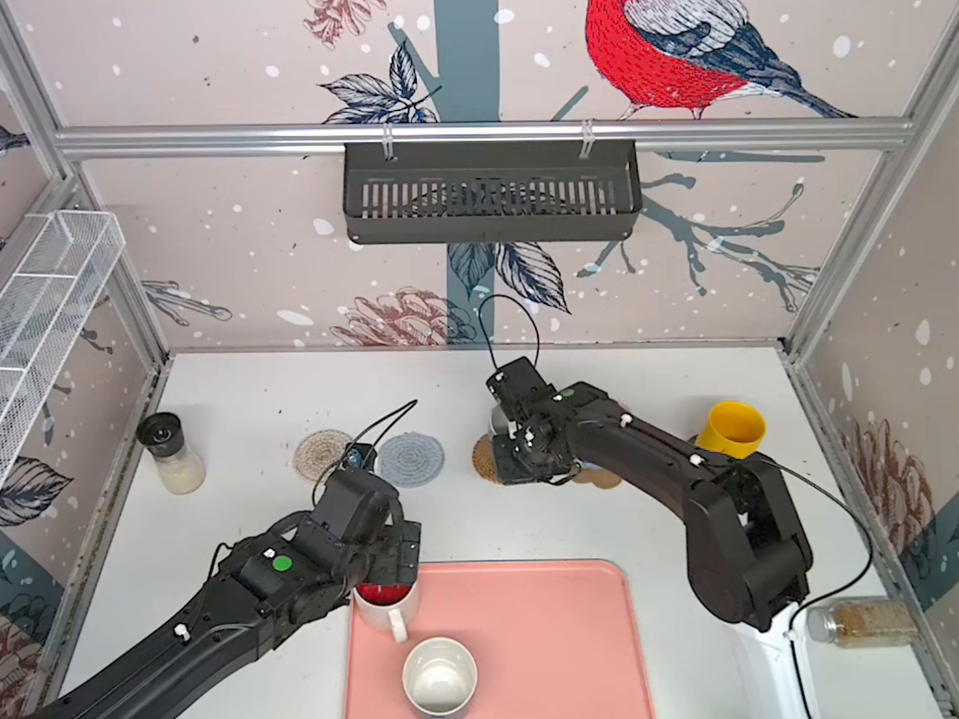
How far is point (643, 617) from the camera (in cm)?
90.7
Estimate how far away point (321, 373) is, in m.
1.261
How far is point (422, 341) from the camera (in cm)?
126.9
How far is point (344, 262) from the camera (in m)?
1.146
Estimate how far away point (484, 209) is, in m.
1.075
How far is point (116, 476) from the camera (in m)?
1.126
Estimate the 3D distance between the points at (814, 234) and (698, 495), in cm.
73.8
